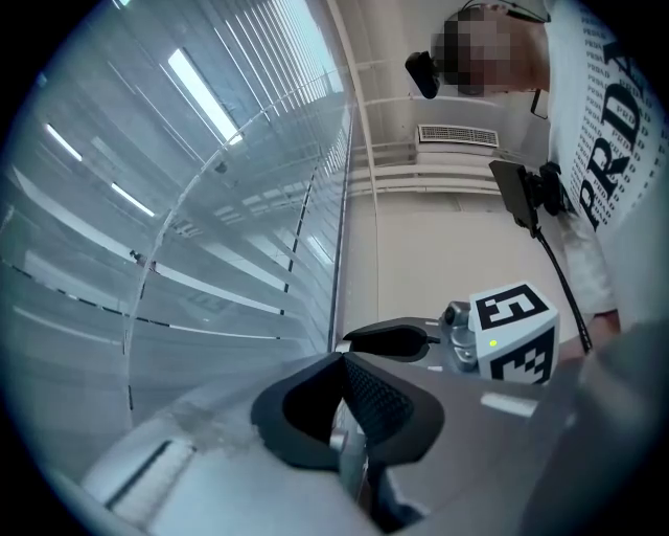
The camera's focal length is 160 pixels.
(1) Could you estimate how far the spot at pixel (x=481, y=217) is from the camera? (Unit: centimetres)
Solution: It's 152.8 centimetres away.
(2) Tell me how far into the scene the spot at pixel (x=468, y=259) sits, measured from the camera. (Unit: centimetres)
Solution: 138.6 centimetres.
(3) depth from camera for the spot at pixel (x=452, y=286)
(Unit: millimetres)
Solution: 1331 millimetres, roughly.
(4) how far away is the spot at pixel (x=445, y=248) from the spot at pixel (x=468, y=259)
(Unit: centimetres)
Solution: The distance is about 27.5 centimetres.
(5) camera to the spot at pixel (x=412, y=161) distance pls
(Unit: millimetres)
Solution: Somewhere near 1623 millimetres.
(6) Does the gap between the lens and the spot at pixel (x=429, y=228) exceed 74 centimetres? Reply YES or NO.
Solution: YES
